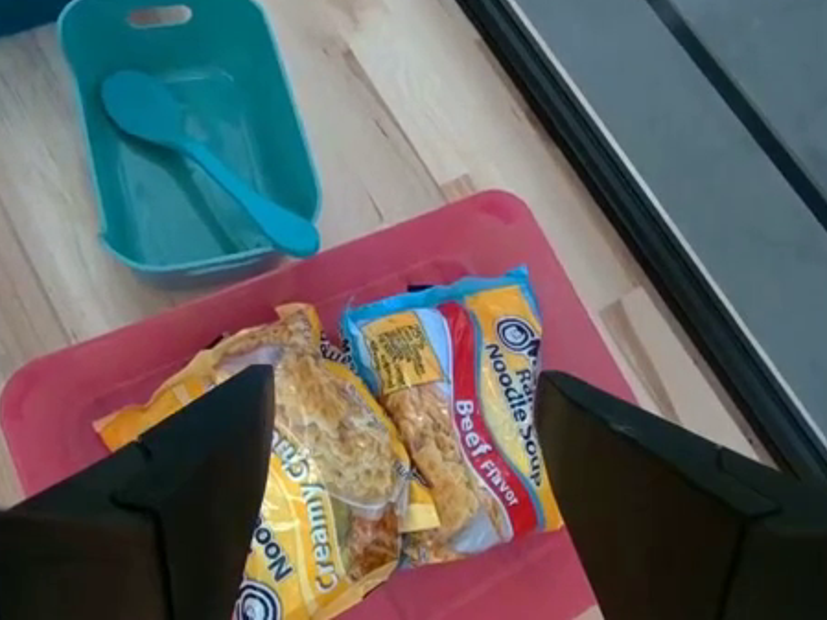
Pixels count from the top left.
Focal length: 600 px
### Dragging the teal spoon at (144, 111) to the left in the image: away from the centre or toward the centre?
away from the centre

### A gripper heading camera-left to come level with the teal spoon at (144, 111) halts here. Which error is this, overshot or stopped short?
stopped short

